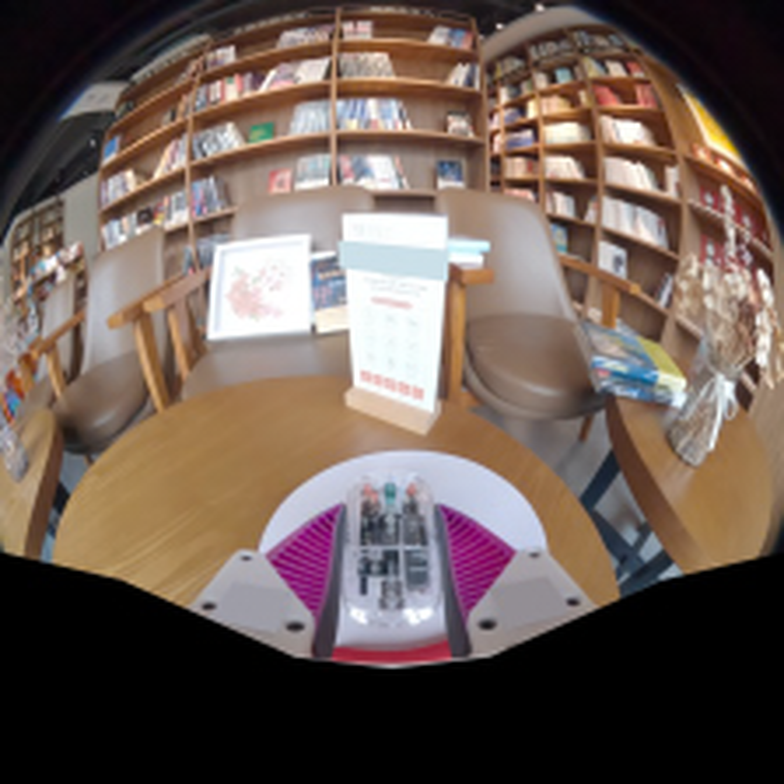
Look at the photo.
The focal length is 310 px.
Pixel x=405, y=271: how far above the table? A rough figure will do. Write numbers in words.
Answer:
Seven inches
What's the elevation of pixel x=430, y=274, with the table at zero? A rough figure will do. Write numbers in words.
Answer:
Seven inches
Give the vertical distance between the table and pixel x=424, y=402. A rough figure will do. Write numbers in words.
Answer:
One inch
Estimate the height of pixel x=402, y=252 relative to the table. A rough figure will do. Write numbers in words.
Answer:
Seven inches
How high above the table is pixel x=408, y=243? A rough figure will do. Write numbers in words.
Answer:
Eight inches
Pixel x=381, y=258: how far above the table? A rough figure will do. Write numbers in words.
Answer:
Seven inches
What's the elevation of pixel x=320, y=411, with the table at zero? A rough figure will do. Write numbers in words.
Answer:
Zero inches
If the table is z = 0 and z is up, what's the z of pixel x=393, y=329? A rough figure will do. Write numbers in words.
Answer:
Four inches
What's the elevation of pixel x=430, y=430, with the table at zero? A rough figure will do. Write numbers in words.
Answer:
Zero inches
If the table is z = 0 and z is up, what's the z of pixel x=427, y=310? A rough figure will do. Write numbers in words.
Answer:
Five inches
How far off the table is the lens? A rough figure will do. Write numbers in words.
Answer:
Nine inches
